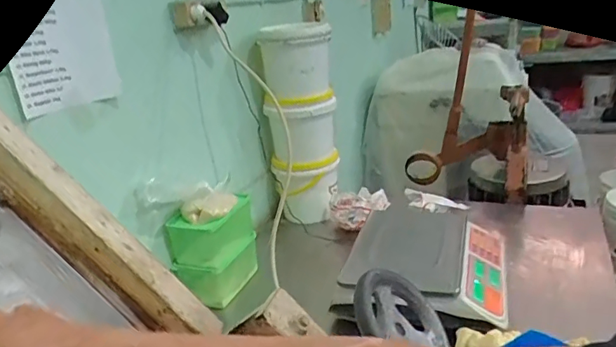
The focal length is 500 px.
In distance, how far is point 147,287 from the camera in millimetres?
567

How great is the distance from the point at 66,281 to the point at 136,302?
0.09 metres

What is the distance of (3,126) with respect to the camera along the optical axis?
578 millimetres

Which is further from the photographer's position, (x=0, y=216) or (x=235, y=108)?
(x=235, y=108)

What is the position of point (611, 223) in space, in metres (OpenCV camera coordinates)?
(1.202, 0.197, 1.966)

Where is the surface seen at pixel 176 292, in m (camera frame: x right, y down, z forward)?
(-0.153, 0.138, 0.577)

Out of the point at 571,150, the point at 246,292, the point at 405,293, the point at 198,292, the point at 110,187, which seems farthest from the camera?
the point at 571,150

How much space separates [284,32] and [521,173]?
0.89 metres

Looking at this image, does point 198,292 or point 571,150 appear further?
point 571,150

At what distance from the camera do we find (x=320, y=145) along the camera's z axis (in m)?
1.41

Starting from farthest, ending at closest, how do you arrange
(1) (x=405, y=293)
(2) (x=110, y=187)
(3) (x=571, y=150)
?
(3) (x=571, y=150) > (2) (x=110, y=187) > (1) (x=405, y=293)

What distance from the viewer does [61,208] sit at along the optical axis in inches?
22.19

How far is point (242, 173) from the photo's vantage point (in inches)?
53.98

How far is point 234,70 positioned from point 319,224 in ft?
1.62

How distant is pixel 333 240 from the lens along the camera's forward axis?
4.599 feet

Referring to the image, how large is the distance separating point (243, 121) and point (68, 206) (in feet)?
2.47

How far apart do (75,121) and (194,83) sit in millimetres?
341

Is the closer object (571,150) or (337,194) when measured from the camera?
(337,194)

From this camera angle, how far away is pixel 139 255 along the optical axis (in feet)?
1.90

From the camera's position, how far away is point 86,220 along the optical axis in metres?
0.56

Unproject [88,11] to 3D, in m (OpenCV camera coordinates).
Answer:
(-0.381, -0.282, 0.864)

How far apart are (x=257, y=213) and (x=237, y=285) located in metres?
0.32

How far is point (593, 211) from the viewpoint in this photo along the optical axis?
1347 mm
